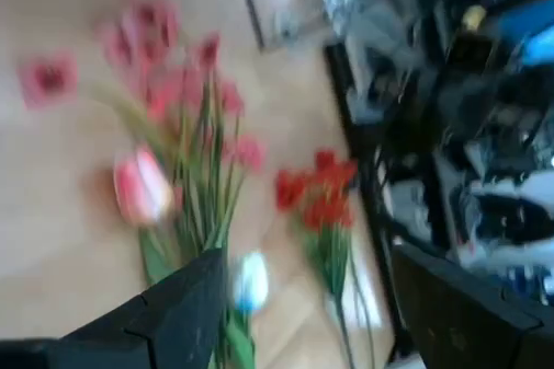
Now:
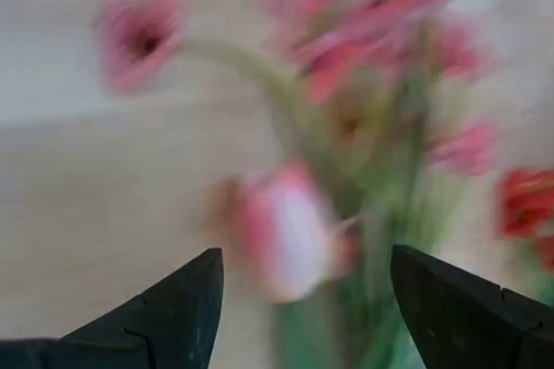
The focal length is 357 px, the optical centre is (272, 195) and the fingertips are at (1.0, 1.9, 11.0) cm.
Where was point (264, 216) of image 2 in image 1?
[134, 174]
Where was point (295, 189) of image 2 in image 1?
[149, 162]
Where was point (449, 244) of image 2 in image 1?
[241, 206]
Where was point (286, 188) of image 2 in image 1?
[144, 160]
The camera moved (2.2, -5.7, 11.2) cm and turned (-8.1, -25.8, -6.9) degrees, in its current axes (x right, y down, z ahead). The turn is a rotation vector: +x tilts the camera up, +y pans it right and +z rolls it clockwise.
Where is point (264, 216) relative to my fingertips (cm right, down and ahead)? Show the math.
Same point in image 1: (134, 174)
Lens distortion: small
With the camera's turn undone = (134, 174) rotated by (8.1, 25.8, 6.9) degrees = (306, 119)
Disparity in y = 119 - 216 = -97 px
Pixels from centre = 119 - 195 = -76 px
Depth = (focal length * move down - pixels from centre * move ahead) / disparity = (357 * (-5.7) - (-76) * 11.2) / (-97) = (-2034.9 - (-851.2)) / (-97) = -1183.7 / (-97) = 12.2 cm
Right of the camera = (x - centre x) * depth / focal length = (264 - 272) * 12.2 / 357 = -0.3 cm
Down from the camera = (y - centre y) * depth / focal length = (216 - 195) * 12.2 / 357 = 0.7 cm
Offset = (right, down, depth) - fingertips = (-0.3, 0.7, 12.2) - (1.0, 1.9, 11.0) = (-1.3, -1.2, 1.2) cm
Between the fingers? no
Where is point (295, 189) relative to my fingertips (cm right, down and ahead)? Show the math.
Same point in image 1: (149, 162)
Lens distortion: small
With the camera's turn undone = (149, 162) rotated by (8.1, 25.8, 6.9) degrees = (321, 107)
Disparity in y = 107 - 189 = -82 px
Pixels from centre = 107 - 195 = -88 px
Depth = (focal length * move down - pixels from centre * move ahead) / disparity = (357 * (-5.7) - (-88) * 11.2) / (-82) = (-2034.9 - (-985.6)) / (-82) = -1049.3 / (-82) = 12.8 cm
Right of the camera = (x - centre x) * depth / focal length = (295 - 272) * 12.8 / 357 = 0.8 cm
Down from the camera = (y - centre y) * depth / focal length = (189 - 195) * 12.8 / 357 = -0.2 cm
Offset = (right, down, depth) - fingertips = (0.8, -0.2, 12.8) - (1.0, 1.9, 11.0) = (-0.2, -2.1, 1.8) cm
Between the fingers? no
